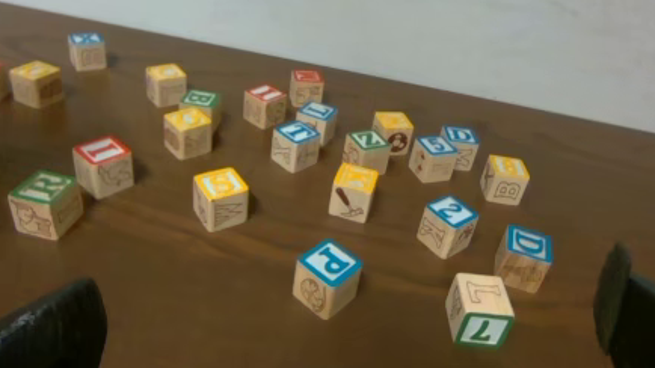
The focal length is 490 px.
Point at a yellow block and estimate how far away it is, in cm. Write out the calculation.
Pixel: (356, 177)
Endpoints: (339, 173), (374, 182)
Span in pixels = sqrt((374 - 339)^2 + (182 - 173)^2) = 36 px
Actual span: about 2.8 cm
Depth = focal length * actual span / span in pixels = 490 * 2.8 / 36 = 38.1 cm
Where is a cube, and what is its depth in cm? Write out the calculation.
Pixel: (44, 198)
Endpoints: (46, 171), (46, 237)
Span in pixels = 237 - 171 = 66 px
Actual span: about 4.3 cm
Depth = focal length * actual span / span in pixels = 490 * 4.3 / 66 = 31.9 cm
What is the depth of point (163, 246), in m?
0.33
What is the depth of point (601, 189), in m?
0.48
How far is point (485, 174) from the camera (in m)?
0.44
